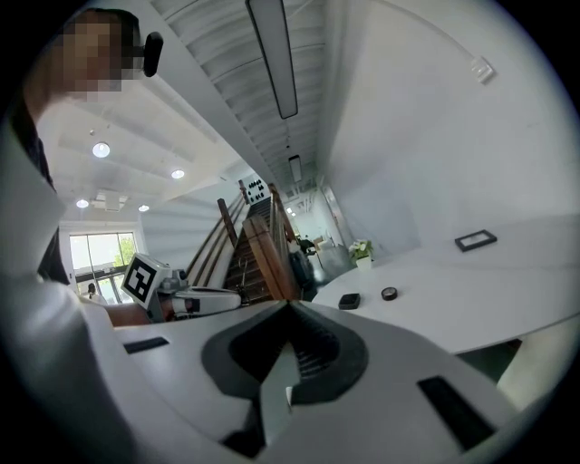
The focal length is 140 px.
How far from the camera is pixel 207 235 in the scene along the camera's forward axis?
2445 mm

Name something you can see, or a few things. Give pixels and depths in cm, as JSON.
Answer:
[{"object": "box", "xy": [349, 300], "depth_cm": 41.2}]

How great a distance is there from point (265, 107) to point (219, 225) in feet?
8.078

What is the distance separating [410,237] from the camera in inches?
42.52

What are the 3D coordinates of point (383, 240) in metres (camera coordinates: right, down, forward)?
(1.262, 0.106, 1.652)

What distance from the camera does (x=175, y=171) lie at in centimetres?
401.2

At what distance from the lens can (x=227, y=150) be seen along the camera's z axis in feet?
14.637

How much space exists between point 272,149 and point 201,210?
191.4 centimetres

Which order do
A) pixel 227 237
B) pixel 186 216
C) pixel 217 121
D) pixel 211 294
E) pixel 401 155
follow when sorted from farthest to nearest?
pixel 227 237
pixel 186 216
pixel 217 121
pixel 401 155
pixel 211 294

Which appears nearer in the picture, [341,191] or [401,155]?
[401,155]

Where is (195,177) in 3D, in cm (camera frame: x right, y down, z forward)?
(-385.1, -223.6, 457.6)

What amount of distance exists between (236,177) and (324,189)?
13.375 feet

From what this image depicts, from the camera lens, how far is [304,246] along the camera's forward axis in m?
3.366

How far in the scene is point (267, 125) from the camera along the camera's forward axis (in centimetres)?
164.9

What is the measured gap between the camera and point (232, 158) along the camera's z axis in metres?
4.916

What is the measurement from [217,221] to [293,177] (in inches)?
80.96

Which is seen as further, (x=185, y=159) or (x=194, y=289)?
(x=185, y=159)

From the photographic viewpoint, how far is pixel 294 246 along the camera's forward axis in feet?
8.880
